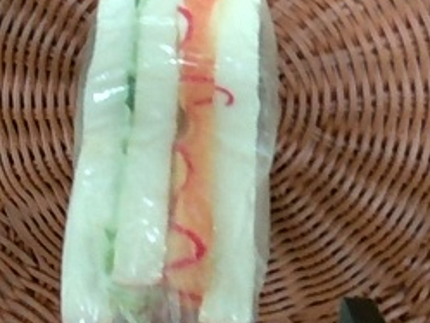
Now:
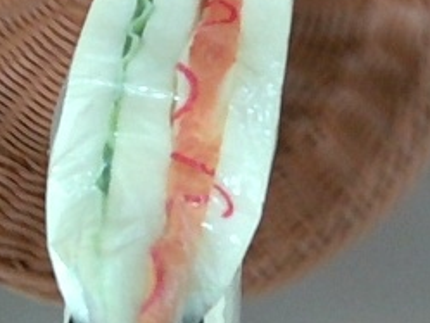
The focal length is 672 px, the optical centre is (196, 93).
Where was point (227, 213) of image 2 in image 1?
moved
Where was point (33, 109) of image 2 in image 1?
hidden
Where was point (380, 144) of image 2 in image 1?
out of view
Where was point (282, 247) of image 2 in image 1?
out of view
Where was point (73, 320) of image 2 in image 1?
on the gripper
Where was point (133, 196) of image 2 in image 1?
moved
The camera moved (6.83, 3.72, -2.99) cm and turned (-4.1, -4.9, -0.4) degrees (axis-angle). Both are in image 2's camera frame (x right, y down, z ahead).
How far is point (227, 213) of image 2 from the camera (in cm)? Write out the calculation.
Match in image 1: it moved, so can't triangulate
Depth ≈ 13.5 cm
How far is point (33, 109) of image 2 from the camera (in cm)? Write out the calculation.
Match in image 1: hidden, so can't triangulate
Depth ≈ 32.2 cm
